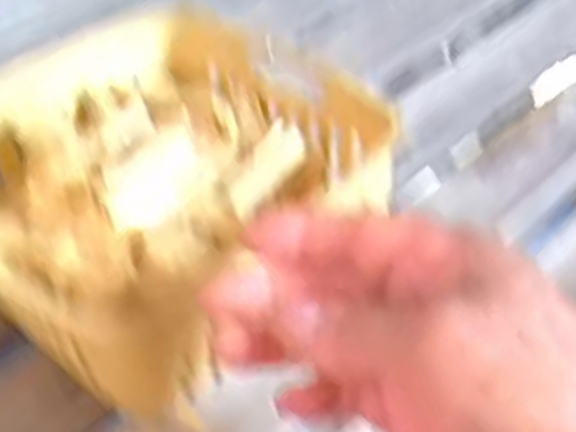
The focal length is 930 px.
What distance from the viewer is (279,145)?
0.442 m

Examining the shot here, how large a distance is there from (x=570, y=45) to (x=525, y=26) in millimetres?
38

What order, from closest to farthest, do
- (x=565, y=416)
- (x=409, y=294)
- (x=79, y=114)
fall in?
(x=565, y=416) < (x=409, y=294) < (x=79, y=114)

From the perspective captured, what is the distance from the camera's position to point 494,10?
637mm

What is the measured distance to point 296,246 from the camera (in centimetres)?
30.6

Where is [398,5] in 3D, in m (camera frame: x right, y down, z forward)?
(0.077, -0.146, 0.648)

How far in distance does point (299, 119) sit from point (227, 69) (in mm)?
53

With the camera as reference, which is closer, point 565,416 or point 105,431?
point 565,416

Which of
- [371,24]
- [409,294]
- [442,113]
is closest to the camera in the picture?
[409,294]

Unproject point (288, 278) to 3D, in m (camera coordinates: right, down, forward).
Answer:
(0.000, 0.021, 0.306)

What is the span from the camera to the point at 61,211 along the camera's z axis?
16.91 inches

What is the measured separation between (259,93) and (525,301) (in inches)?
10.49

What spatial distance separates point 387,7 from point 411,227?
39.3cm

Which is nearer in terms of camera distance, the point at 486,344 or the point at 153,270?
the point at 486,344

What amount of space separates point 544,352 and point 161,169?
248mm

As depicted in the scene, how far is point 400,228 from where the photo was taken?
0.936 feet

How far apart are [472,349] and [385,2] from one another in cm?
45.3

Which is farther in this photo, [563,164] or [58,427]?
[563,164]

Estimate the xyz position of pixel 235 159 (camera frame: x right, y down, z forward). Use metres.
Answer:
(-0.025, -0.027, 0.446)

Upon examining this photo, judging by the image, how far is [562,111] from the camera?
0.550 metres

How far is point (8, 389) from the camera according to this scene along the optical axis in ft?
1.387

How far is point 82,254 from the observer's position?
16.09 inches

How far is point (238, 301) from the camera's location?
31.0 cm
